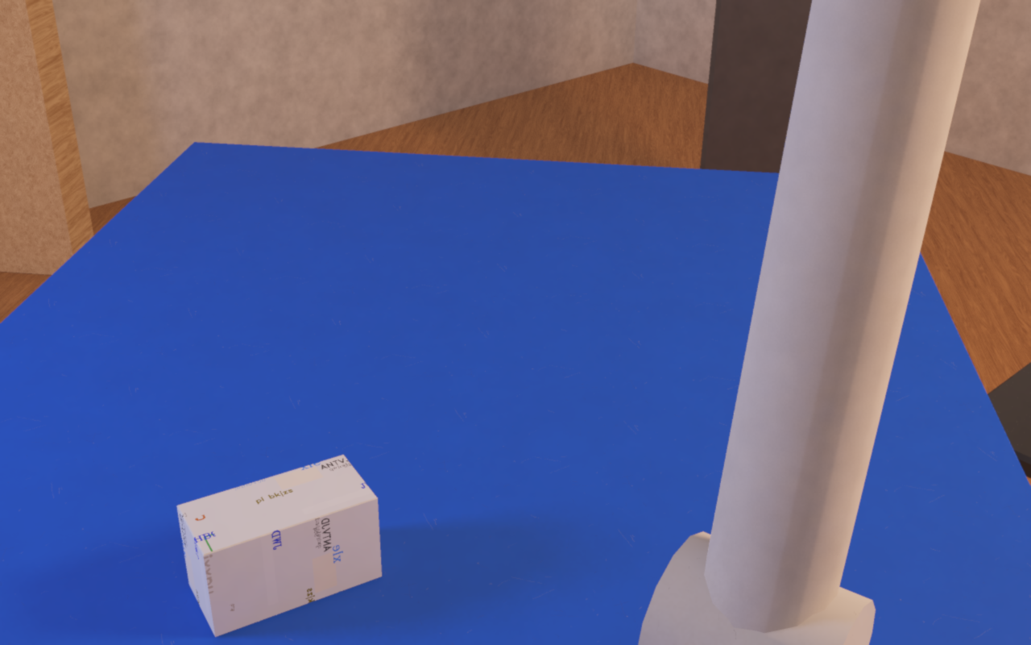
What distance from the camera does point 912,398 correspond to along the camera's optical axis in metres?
1.148

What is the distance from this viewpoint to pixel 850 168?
1.822ft

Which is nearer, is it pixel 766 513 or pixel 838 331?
pixel 838 331

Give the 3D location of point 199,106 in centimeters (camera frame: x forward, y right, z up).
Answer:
(345.5, -95.7, 65.3)

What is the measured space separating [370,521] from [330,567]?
0.151 feet

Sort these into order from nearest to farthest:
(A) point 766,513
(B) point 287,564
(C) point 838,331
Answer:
(C) point 838,331, (A) point 766,513, (B) point 287,564

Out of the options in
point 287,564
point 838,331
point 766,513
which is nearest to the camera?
point 838,331

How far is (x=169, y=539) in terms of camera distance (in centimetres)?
93.9

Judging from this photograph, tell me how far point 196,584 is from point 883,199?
57.7 centimetres

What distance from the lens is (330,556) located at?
0.866 metres

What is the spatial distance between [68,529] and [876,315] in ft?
2.259

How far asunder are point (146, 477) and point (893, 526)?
65.0 centimetres

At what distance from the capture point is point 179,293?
132.7cm

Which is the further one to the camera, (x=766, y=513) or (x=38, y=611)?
(x=38, y=611)

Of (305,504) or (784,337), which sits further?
(305,504)

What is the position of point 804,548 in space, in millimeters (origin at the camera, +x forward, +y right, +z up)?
(629, 159, -124)

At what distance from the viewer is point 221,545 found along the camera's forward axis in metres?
0.814

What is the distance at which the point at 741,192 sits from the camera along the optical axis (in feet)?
5.341

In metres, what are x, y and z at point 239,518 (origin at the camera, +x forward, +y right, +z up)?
(0.841, -0.203, -0.145)

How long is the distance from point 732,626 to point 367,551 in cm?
32.9

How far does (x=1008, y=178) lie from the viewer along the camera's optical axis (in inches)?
143.62

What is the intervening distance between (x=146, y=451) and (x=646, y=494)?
457 millimetres

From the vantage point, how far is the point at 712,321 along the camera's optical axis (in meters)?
1.286
